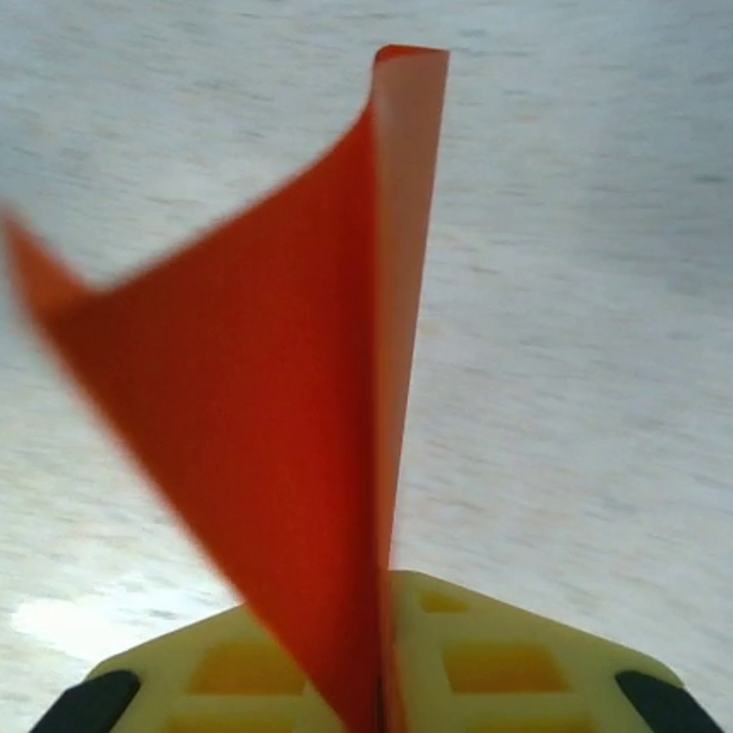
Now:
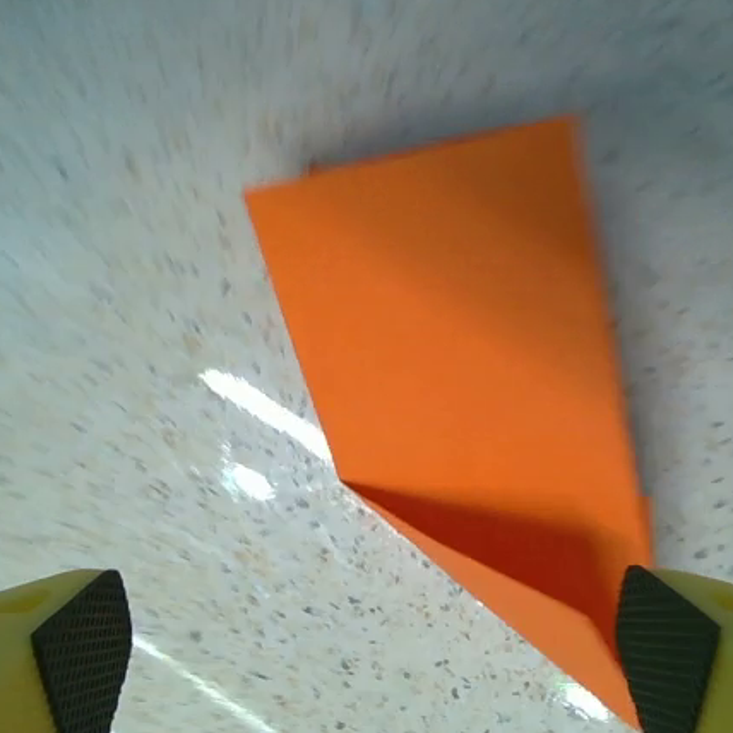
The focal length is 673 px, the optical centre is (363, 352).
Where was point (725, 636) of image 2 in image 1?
on the gripper
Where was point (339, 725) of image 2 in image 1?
out of view
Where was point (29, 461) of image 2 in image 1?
out of view
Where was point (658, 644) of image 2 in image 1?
on the gripper
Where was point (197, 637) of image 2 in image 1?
out of view
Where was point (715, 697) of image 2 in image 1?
on the gripper
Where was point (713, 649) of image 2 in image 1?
on the gripper
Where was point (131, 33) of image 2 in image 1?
out of view
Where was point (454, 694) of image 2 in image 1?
out of view
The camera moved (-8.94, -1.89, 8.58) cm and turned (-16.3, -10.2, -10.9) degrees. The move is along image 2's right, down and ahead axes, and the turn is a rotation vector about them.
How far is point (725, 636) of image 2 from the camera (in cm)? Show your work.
In image 1: it moves with the camera, so can't triangulate
Depth ≈ 6.8 cm
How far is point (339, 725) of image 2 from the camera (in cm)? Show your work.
In image 1: out of view, so can't triangulate
Depth ≈ 24.0 cm
